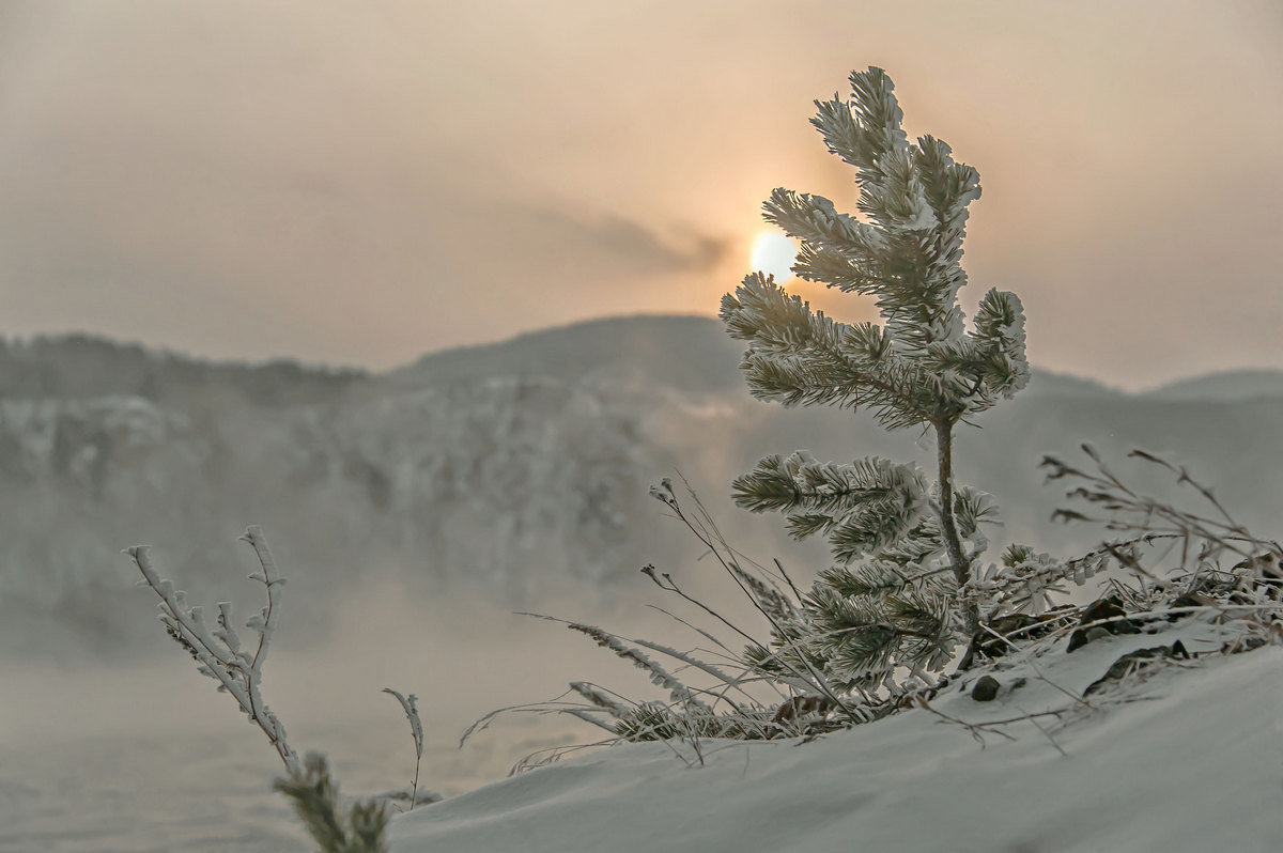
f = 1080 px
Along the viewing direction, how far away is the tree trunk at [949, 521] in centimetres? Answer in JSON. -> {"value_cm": 118.2}
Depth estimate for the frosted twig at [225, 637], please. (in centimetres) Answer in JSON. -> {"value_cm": 119.0}
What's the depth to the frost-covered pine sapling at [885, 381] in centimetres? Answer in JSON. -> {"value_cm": 119.0}
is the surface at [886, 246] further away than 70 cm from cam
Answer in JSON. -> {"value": true}
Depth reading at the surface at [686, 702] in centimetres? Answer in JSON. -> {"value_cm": 113.5}
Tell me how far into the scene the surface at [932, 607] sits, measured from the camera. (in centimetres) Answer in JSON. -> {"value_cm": 111.0}
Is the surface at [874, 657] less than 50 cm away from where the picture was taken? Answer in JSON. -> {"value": false}
